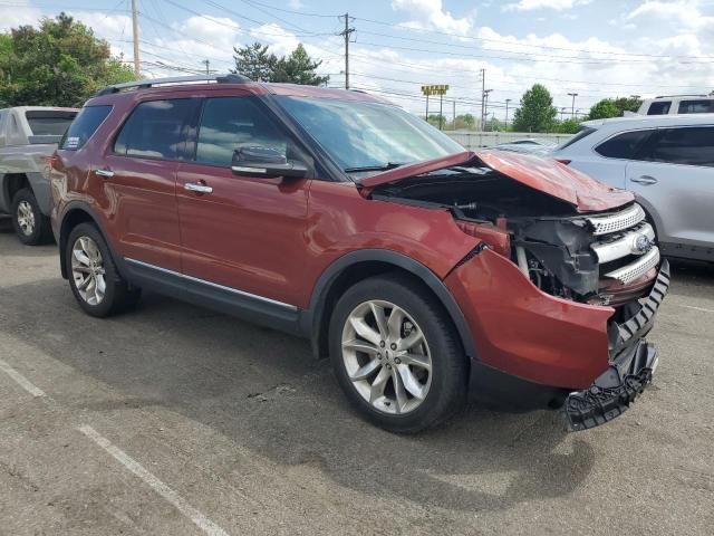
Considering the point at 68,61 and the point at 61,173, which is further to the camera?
the point at 68,61

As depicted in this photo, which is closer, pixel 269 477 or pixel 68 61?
pixel 269 477

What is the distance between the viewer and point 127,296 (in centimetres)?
504

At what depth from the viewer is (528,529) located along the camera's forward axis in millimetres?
2441

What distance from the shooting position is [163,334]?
475 cm

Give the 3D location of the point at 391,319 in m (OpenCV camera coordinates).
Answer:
(0.17, 0.27, 3.08)

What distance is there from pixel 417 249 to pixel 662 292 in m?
1.49

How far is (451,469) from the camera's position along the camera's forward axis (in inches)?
113

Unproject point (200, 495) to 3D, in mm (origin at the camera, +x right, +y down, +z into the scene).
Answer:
(-693, 1004, 2650)

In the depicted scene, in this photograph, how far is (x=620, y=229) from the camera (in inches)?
123

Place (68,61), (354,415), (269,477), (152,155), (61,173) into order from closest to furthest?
(269,477) < (354,415) < (152,155) < (61,173) < (68,61)

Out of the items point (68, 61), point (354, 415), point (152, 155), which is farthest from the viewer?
point (68, 61)

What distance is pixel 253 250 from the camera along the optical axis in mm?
3674

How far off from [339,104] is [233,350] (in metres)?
1.92

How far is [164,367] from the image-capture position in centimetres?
407

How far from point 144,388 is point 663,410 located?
3.12 meters

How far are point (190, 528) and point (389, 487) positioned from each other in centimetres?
88

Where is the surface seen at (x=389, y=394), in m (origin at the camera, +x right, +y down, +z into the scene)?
(0.18, 0.69, 3.26)

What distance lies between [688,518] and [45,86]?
28440 mm

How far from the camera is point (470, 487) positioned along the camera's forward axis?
107 inches

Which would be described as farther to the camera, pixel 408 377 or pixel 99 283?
pixel 99 283

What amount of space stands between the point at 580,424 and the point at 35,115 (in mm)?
8803

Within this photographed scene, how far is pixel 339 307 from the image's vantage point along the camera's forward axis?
10.7ft
